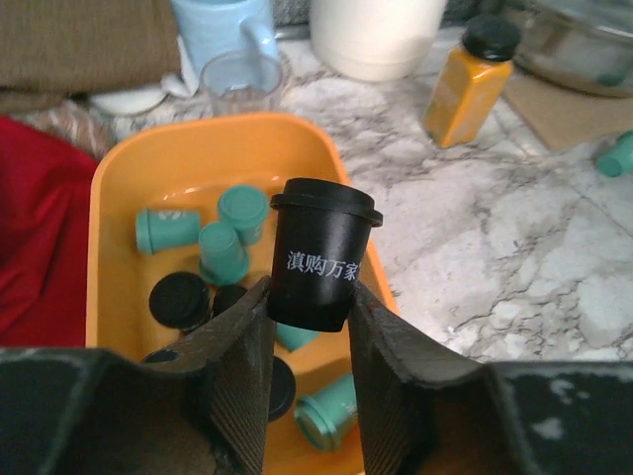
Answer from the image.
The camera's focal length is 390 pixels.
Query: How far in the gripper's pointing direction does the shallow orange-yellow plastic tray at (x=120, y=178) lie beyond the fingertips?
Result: 119 millimeters.
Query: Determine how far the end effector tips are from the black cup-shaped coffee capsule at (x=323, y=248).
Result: 40 millimeters.
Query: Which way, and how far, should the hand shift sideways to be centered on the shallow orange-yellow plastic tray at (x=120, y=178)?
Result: 128 millimeters left.
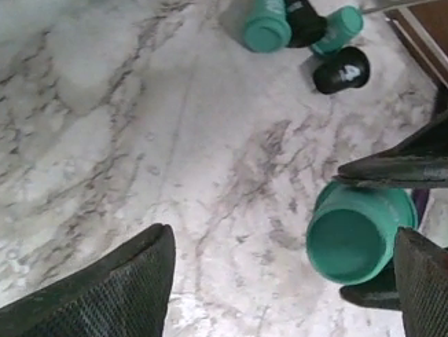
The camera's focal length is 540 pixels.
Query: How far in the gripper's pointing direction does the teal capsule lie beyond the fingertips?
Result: 5 millimeters.
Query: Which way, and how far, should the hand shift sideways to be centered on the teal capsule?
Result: 27 millimeters right.
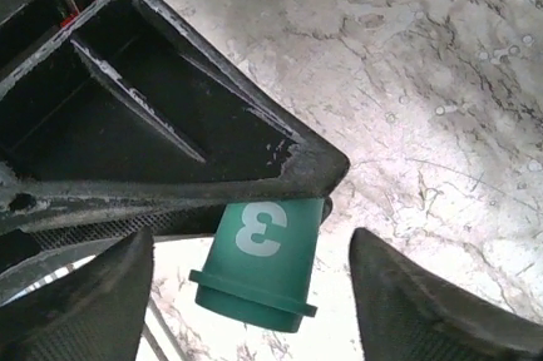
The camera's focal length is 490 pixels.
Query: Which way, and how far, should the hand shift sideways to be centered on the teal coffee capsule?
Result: 5 millimeters right.
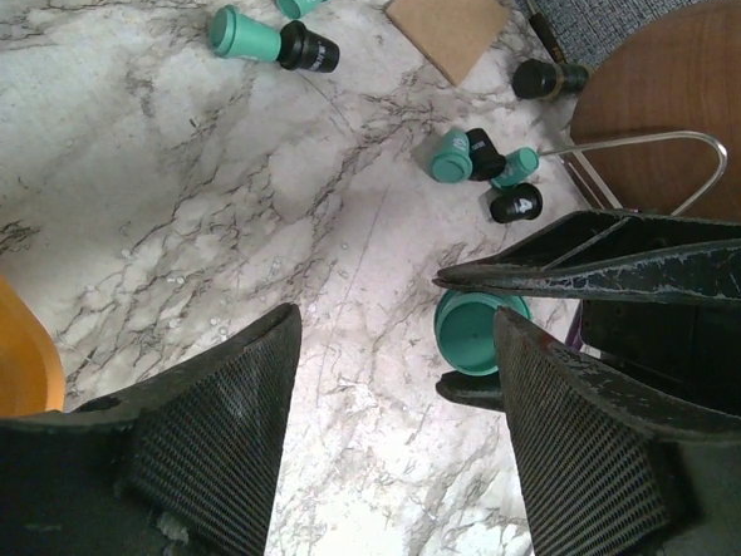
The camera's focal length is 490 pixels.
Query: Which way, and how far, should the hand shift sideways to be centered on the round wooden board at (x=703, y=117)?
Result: 274 millimeters right.
